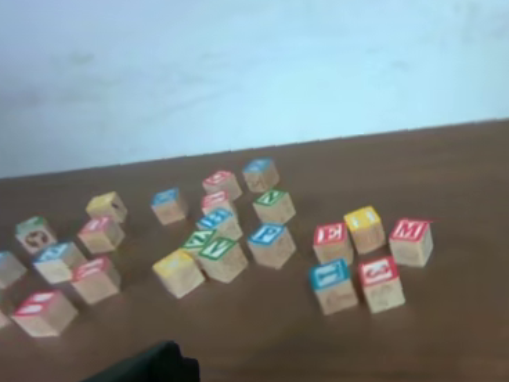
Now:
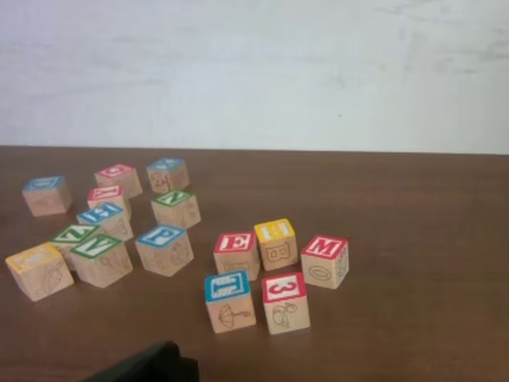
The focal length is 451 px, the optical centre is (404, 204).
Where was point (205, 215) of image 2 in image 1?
[298, 207]
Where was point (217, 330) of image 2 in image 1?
[326, 312]
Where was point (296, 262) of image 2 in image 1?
[385, 244]
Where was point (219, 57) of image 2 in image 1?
[288, 58]
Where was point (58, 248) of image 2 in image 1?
[189, 253]
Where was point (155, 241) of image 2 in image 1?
[263, 239]
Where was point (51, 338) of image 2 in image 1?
[198, 328]
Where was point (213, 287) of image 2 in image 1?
[318, 276]
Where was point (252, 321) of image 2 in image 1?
[354, 302]
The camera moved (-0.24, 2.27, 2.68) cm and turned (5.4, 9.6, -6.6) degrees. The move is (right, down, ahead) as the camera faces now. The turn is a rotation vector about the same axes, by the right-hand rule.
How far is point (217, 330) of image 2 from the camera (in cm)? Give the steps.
In image 1: (326, 312)
Lens distortion: small
Corrected for the turn = (326, 312) rotated by (-5.4, -9.6, 6.6) degrees = (226, 349)
Shift in y = 349 − 330 = 19 px
Pixels from centre = 349 − 204 = 145 px
Depth = (focal length × move down − pixels from centre × move ahead) / shift = (451 × 2.27 − 145 × 2.68) / 19 = (1023.77 − 388.6) / 19 = 635.17 / 19 = 33.4 cm
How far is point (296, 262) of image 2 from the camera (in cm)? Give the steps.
In image 1: (385, 244)
Lens distortion: small
Corrected for the turn = (385, 244) rotated by (-5.4, -9.6, 6.6) degrees = (300, 282)
Shift in y = 282 − 262 = 20 px
Pixels from centre = 282 − 204 = 78 px
Depth = (focal length × move down − pixels from centre × move ahead) / shift = (451 × 2.27 − 78 × 2.68) / 20 = (1023.77 − 209.04) / 20 = 814.73 / 20 = 40.7 cm
